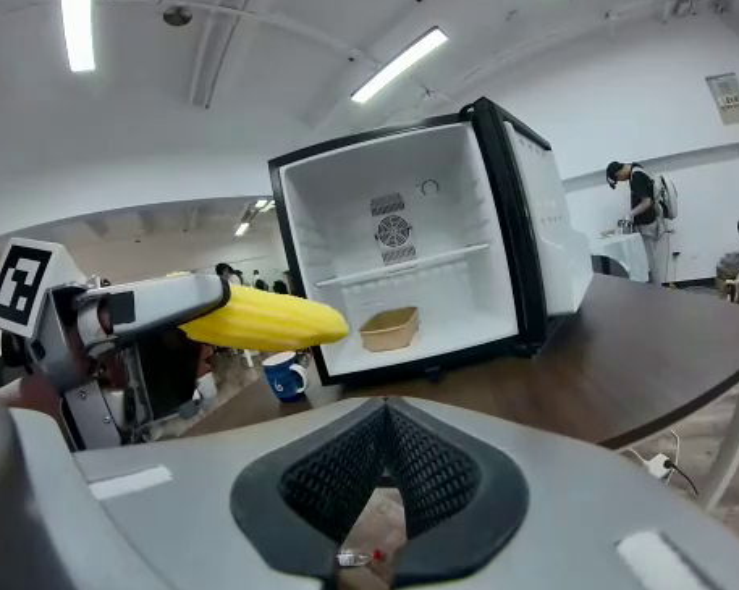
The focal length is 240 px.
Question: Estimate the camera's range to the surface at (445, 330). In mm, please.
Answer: The surface at (445, 330) has a depth from the camera of 545 mm.

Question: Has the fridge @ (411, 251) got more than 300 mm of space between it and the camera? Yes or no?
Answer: yes

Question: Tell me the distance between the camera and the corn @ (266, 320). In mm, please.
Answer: From the look of it, the corn @ (266, 320) is 186 mm from the camera.

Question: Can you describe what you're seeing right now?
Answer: I see an open mini fridge on a dark wooden table with a brown container in it, a gripper holding a yellow ear of corn, a blue mug nearby, and a person standing in the background of a white room.

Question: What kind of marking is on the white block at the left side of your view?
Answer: A black-and-white square fiducial marker

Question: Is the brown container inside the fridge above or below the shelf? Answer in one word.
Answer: Below

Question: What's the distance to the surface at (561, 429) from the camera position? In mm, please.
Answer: The depth of the surface at (561, 429) is 236 mm.

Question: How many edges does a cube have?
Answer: Twelve edges

